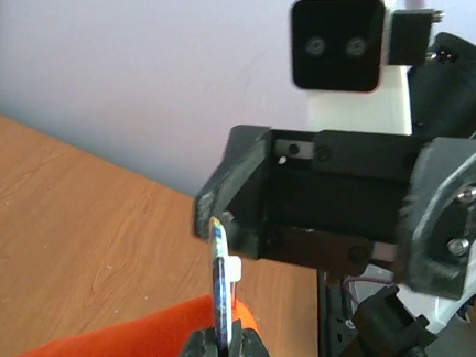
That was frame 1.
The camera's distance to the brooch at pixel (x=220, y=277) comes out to 8.9 cm.
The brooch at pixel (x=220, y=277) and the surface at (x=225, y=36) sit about 66.6 cm from each other.
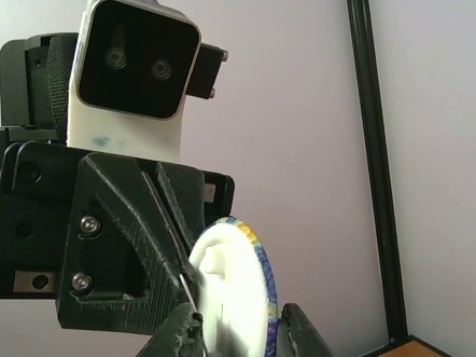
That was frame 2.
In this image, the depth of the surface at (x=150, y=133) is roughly 18.4 cm.
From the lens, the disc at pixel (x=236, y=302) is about 9.3 cm away.
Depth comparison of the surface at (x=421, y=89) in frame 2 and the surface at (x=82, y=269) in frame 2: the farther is the surface at (x=421, y=89) in frame 2.
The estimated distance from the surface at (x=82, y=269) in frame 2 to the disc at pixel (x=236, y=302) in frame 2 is 8.4 cm.
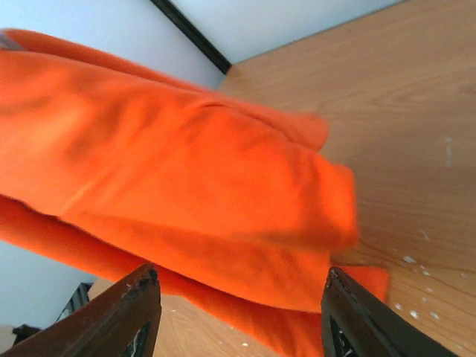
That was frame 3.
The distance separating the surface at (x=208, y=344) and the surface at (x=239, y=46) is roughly 71.7 cm.
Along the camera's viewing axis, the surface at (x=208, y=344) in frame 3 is 34.8 cm out.
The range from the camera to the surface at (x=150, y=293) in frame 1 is 56.8 cm.
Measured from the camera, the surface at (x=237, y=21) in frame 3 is 70.9 cm away.
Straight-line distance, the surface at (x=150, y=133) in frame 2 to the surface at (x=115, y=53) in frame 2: 3.8 cm.
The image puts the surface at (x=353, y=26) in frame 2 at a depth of 81.4 cm.
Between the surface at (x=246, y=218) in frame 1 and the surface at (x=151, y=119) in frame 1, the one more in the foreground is the surface at (x=246, y=218) in frame 1.
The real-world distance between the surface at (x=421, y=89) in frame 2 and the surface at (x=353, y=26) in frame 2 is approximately 19.3 cm.
